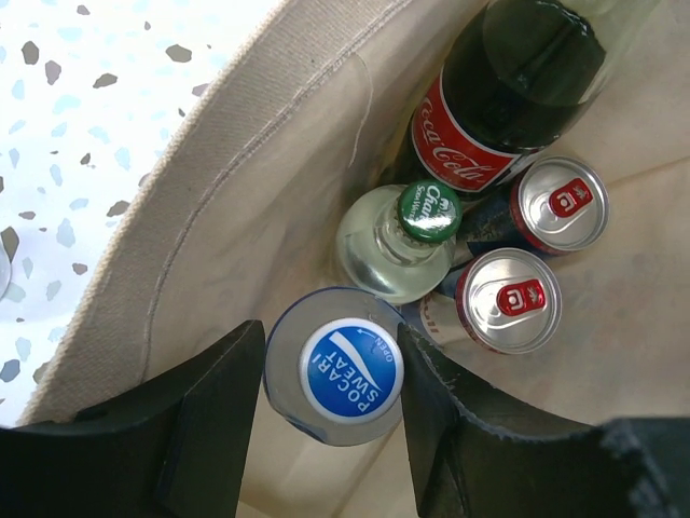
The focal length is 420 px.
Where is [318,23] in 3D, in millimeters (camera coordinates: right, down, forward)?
(-7, -53, 93)

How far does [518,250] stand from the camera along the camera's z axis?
0.20 m

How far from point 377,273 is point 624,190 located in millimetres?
142

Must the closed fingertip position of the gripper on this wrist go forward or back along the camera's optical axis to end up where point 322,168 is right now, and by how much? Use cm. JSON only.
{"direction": "forward", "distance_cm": 2.2}

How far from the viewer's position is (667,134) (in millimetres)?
176

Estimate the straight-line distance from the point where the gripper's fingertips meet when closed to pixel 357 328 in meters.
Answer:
0.03

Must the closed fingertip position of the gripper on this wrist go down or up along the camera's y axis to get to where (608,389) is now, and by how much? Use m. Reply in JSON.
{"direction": "down", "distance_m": 0.038}

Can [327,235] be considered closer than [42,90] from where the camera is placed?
Yes

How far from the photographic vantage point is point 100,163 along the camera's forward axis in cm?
32.2

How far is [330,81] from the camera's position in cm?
10.7

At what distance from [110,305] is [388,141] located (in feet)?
0.69

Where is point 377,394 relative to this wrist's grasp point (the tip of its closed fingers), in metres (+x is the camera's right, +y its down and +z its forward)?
(0.015, 0.012, -0.033)

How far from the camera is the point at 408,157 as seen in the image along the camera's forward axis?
0.750 ft

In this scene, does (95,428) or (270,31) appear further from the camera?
(270,31)

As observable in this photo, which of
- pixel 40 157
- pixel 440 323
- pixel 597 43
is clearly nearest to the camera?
pixel 597 43

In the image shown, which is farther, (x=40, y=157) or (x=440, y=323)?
(x=40, y=157)

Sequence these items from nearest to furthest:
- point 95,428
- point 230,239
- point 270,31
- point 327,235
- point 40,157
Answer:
point 95,428
point 270,31
point 230,239
point 327,235
point 40,157

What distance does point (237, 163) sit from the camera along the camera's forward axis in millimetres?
100

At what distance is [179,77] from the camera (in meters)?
0.34

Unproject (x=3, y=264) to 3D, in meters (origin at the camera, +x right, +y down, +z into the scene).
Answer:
(-0.253, 0.002, 0.302)

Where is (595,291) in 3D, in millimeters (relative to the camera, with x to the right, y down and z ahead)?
(137, 17, 235)

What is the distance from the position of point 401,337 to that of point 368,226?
0.08 meters

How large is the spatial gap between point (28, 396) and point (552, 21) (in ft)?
1.23

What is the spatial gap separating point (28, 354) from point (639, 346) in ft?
1.25

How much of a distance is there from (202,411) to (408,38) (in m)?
0.11

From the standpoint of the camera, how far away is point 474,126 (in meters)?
0.17

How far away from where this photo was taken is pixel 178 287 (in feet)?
0.34
